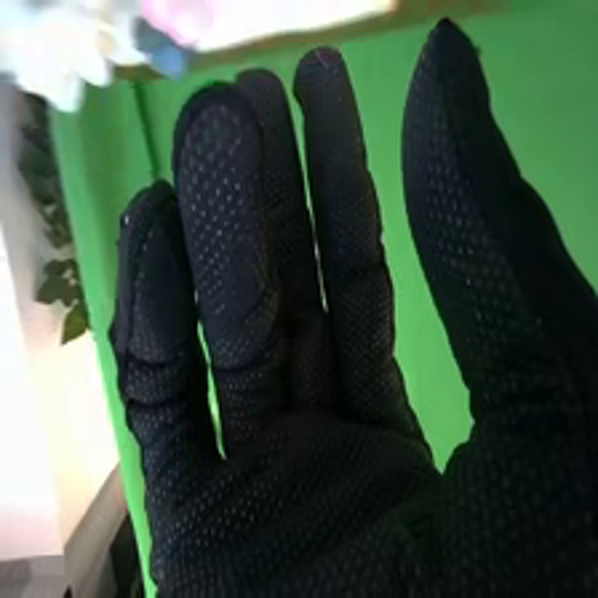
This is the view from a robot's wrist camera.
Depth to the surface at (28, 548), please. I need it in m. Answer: approx. 2.03 meters
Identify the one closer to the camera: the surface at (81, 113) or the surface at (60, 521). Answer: the surface at (81, 113)
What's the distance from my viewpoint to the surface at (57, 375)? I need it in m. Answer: approx. 2.06 meters
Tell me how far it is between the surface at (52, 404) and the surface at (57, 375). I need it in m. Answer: approx. 0.11 meters
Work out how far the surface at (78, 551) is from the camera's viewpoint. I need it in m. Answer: approx. 2.21 meters
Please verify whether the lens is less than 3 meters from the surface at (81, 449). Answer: yes
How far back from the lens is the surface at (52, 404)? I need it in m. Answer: approx. 2.03 meters
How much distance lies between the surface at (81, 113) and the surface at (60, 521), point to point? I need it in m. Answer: approx. 2.12 meters
